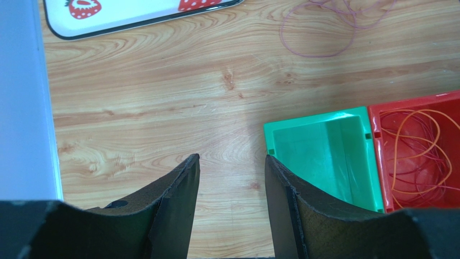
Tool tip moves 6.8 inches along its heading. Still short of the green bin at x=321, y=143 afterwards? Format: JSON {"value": false}
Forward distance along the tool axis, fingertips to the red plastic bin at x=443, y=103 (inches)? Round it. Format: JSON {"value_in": 5}
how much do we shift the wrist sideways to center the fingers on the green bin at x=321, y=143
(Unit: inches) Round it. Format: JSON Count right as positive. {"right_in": 5}
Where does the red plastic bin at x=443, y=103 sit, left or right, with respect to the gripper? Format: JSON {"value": "right"}
